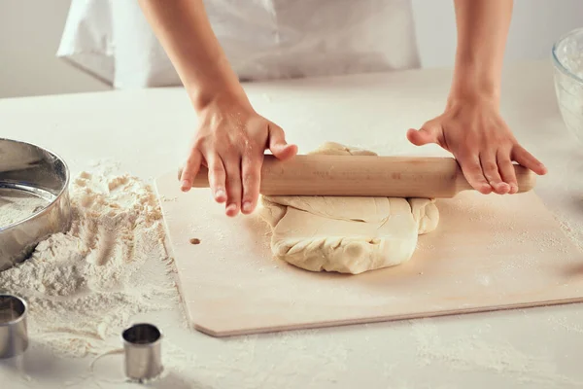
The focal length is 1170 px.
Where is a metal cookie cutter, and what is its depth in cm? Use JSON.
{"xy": [143, 351], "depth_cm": 116.1}
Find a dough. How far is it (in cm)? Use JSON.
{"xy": [346, 228], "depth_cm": 136.7}
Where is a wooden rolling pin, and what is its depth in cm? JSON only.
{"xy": [368, 175], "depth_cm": 140.3}
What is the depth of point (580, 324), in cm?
128.2
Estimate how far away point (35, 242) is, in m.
1.316
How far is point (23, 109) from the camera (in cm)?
168.3
